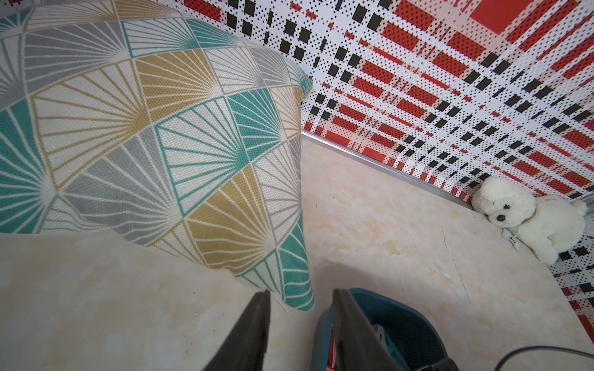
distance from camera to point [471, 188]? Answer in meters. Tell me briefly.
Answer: Approximately 0.64 metres.
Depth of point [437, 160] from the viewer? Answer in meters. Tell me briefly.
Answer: Somewhere near 0.59 metres.
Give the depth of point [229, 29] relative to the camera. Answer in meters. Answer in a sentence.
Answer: It's 0.42 metres away.
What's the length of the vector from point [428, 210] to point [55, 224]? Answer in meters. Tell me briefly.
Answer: About 0.63 metres apart.
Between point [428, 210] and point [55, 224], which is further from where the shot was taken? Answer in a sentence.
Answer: Point [428, 210] lies farther out.
